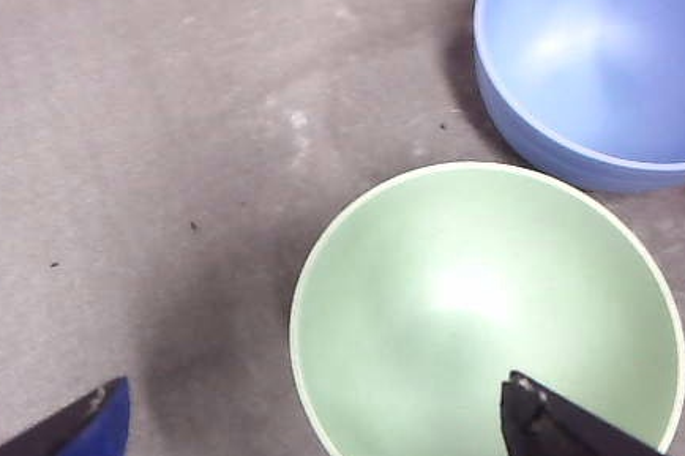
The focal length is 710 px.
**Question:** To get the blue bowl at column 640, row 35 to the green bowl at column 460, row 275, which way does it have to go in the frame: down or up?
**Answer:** Down

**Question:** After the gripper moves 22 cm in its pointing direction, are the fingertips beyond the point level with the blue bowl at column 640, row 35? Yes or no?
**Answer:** No

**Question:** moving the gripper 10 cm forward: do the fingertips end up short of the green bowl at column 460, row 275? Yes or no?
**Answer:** Yes

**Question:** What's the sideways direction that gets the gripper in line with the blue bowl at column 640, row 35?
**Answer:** Right

